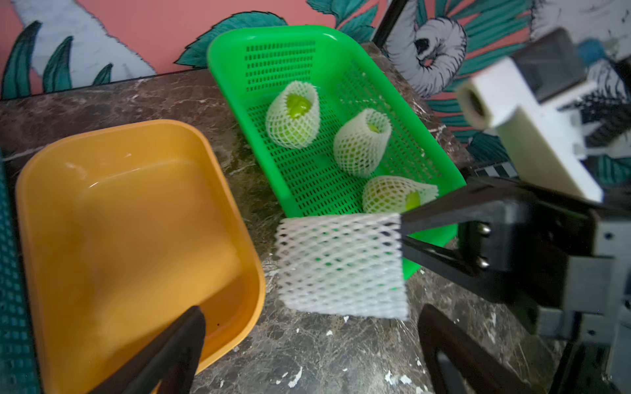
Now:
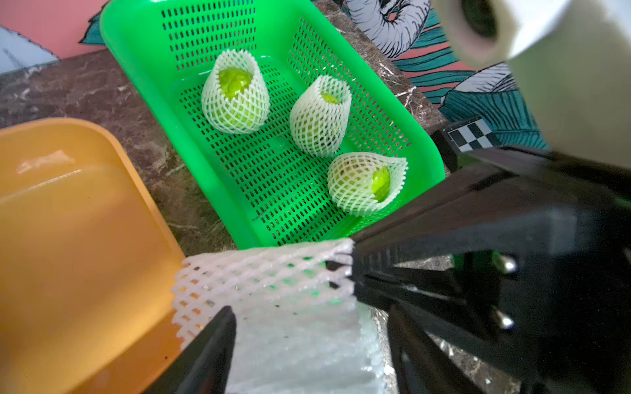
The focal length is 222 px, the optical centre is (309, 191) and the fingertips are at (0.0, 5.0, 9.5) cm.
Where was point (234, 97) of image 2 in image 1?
[296, 118]
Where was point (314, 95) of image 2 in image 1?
[360, 123]
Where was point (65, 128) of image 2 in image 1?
[170, 128]
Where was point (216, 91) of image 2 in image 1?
[282, 112]
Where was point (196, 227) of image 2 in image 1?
[250, 221]
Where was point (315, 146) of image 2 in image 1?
[354, 167]
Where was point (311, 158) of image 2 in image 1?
[348, 176]
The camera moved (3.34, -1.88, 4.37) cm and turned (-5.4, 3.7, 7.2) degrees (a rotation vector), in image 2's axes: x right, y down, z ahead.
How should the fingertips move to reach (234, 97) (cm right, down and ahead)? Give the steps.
Match in image 1: (296, 118)
Lens distortion: small
Without the rotation = (296, 118) rotated by (5.4, -3.7, -7.2) degrees = (270, 97)
Parallax in x = 270 - 234 = 36 px
Pixels from centre = 270 - 309 = -39 px
Depth = (focal length * move right - pixels from centre * move ahead) / parallax = (222 * 3.34 - (-39) * 4.37) / 36 = (741.48 - (-170.43)) / 36 = 911.91 / 36 = 25.3 cm
Right of the camera ~ -8.6 cm
Down from the camera ~ -10.0 cm
Offset = (right, down, depth) - fingertips = (-8.6, -10.0, 25.3) - (0.0, 5.0, 9.5) = (-8.6, -15.0, 15.8) cm
Between the fingers? no
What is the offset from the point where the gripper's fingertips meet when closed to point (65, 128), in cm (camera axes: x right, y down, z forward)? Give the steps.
Match in image 1: (170, 128)
Lens distortion: small
Without the rotation = (170, 128) rotated by (5.4, -3.7, -7.2) degrees = (136, 122)
Parallax in x = 136 - 65 = 71 px
Pixels from centre = 136 - 309 = -173 px
Depth = (focal length * move right - pixels from centre * move ahead) / parallax = (222 * 3.34 - (-173) * 4.37) / 71 = (741.48 - (-756.01)) / 71 = 1497.49 / 71 = 21.1 cm
Right of the camera ~ -23.4 cm
Down from the camera ~ -5.6 cm
Offset = (right, down, depth) - fingertips = (-23.4, -5.6, 21.1) - (0.0, 5.0, 9.5) = (-23.4, -10.6, 11.6) cm
Between the fingers? no
